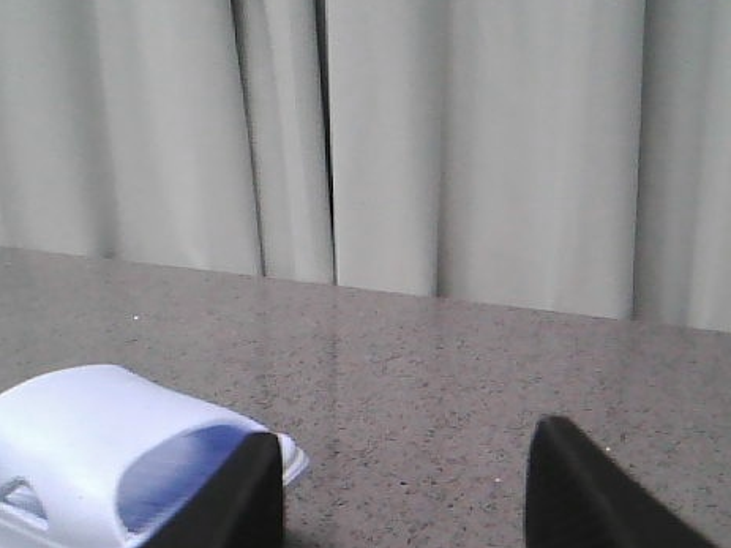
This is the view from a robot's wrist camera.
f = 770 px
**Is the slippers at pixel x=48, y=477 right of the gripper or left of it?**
left

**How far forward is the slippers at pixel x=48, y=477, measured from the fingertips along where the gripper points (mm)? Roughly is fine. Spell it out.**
one hundred thirty-three millimetres

